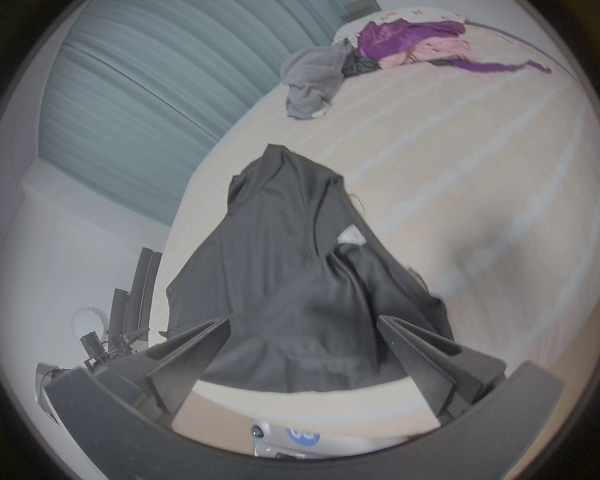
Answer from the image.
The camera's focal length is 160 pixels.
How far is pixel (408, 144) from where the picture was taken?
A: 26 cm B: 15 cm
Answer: B
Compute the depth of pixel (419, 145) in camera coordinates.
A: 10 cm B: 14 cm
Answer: B
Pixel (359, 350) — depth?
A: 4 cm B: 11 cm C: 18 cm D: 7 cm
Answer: B
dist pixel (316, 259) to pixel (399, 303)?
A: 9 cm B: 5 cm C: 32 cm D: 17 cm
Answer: A
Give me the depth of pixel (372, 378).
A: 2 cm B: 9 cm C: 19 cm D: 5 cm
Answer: B
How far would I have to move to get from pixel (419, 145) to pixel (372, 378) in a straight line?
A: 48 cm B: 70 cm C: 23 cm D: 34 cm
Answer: C
